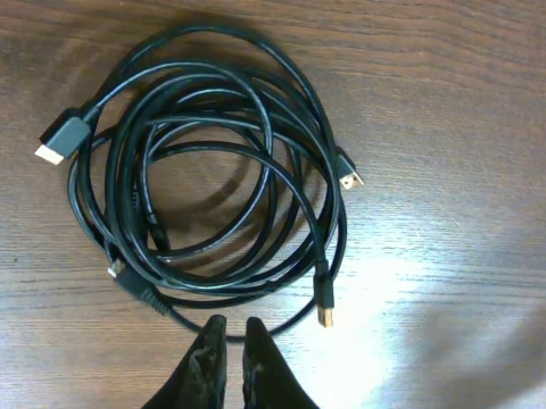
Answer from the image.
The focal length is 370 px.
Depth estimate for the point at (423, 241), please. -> 282 millimetres
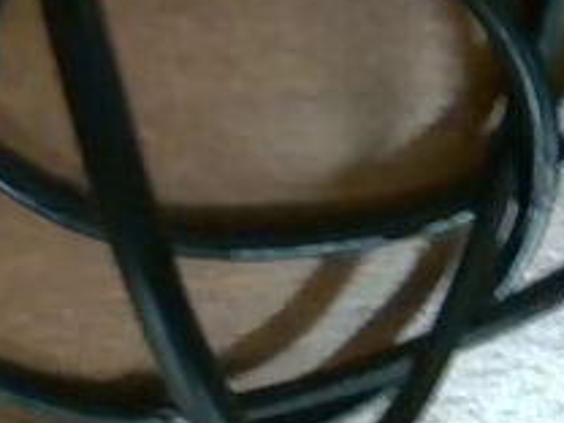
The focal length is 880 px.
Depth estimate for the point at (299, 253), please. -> 159 millimetres
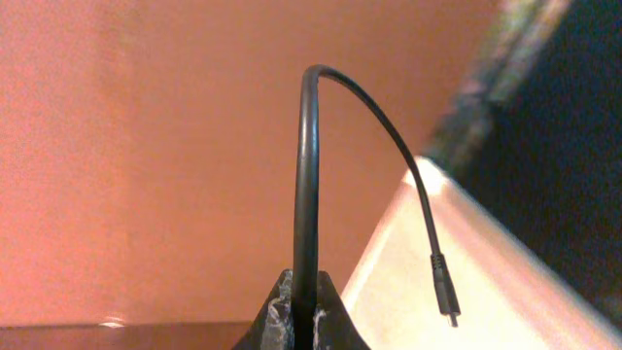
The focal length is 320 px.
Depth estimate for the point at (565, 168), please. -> 478 millimetres
